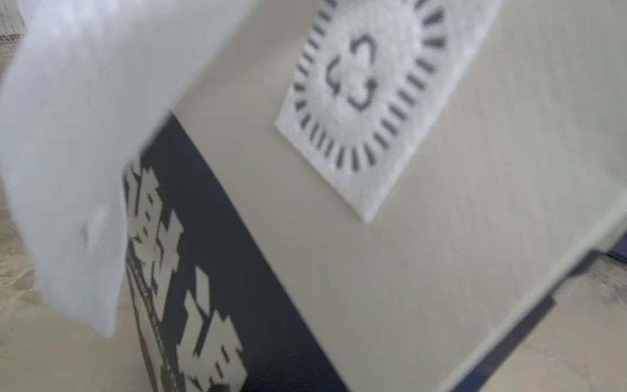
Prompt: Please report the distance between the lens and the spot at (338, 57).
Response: About 60 millimetres.

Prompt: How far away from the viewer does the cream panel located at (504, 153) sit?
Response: About 50 millimetres.

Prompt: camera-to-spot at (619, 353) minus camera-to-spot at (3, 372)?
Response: About 81 millimetres.

